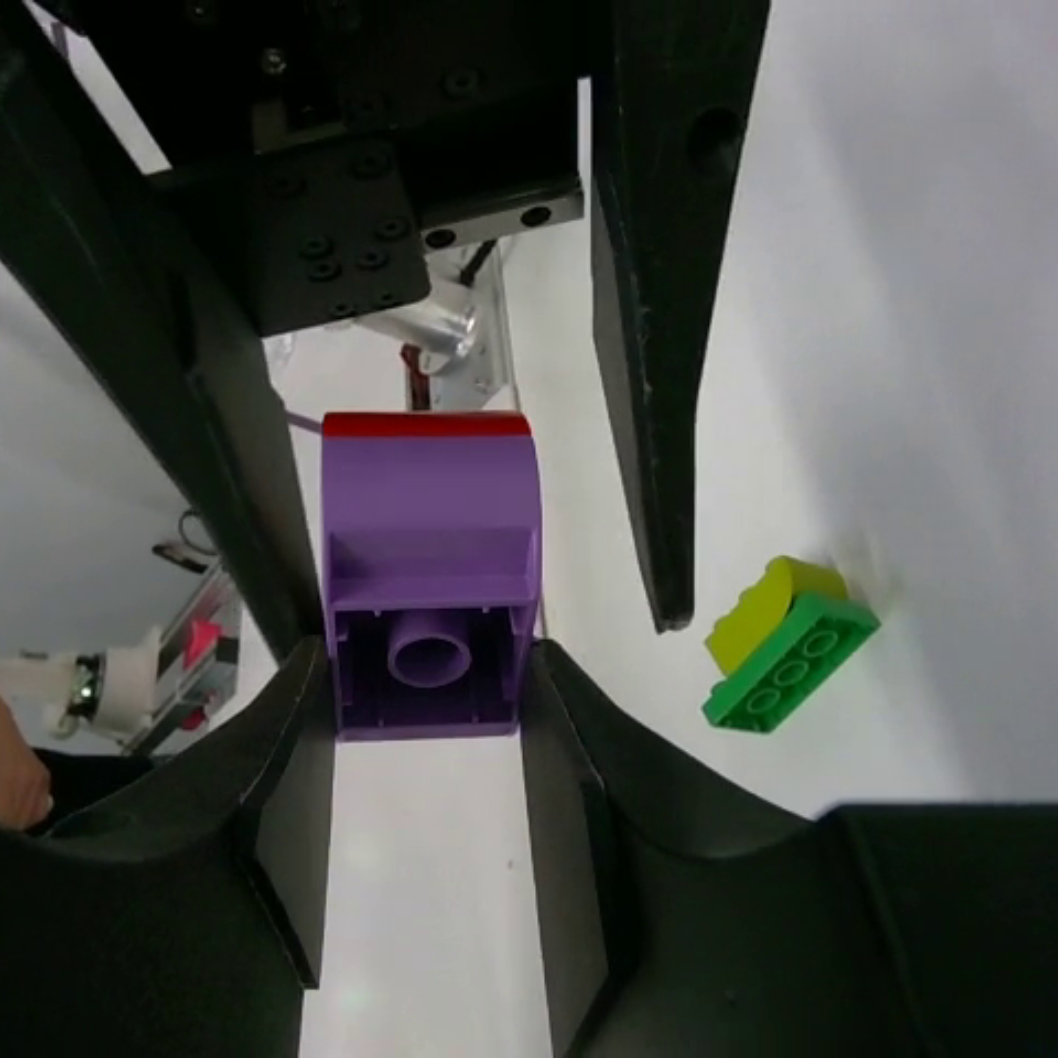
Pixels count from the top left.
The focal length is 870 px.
How wide is the purple lego, so I know how far to open the claw?
A: 3.2 centimetres
B: 4.6 centimetres
A: 3.2 centimetres

Please determine how far apart the green brick at pixel x=823, y=629 and the purple lego at pixel x=433, y=505 are.
A: 47.5 centimetres
B: 100.9 centimetres
C: 214.4 centimetres
D: 22.3 centimetres
D: 22.3 centimetres

length the purple lego please
A: 15.8 centimetres
B: 5.5 centimetres
C: 3.2 centimetres
D: 9.3 centimetres
B: 5.5 centimetres

